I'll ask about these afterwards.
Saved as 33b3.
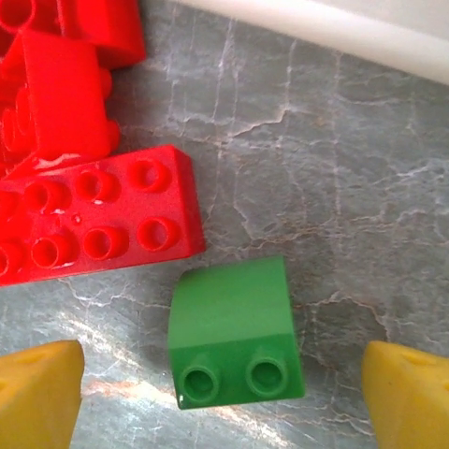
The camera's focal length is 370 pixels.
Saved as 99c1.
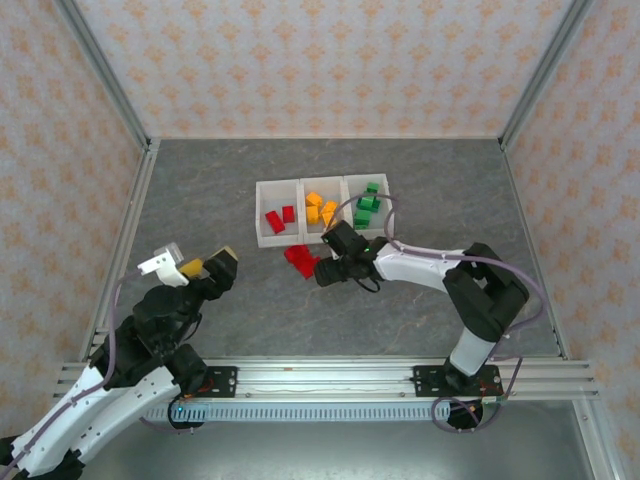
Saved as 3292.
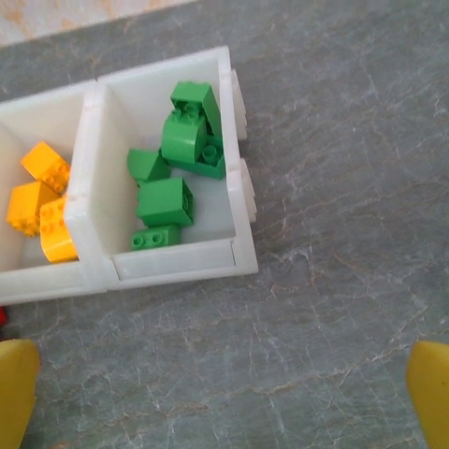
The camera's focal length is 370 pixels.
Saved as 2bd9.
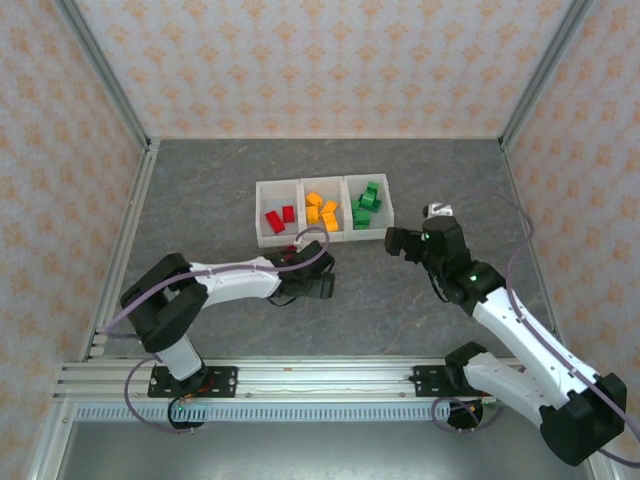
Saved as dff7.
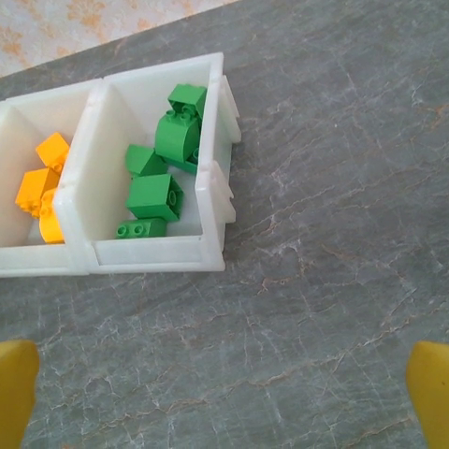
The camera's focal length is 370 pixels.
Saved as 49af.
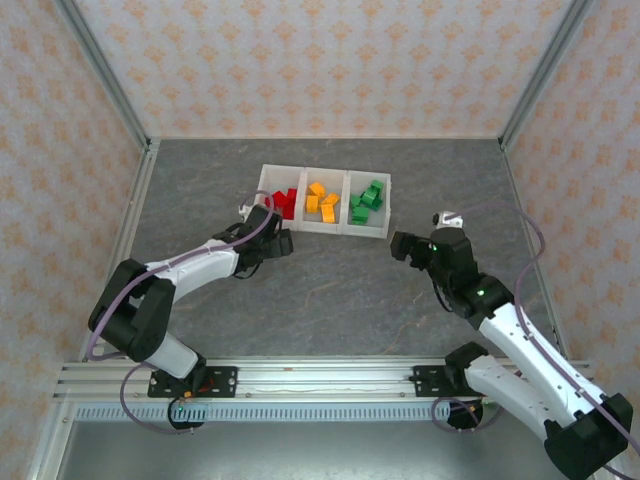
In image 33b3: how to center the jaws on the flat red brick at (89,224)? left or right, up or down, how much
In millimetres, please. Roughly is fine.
left by 38 mm; up by 26 mm
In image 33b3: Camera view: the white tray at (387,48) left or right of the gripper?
right
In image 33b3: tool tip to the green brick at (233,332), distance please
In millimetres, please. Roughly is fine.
10 mm
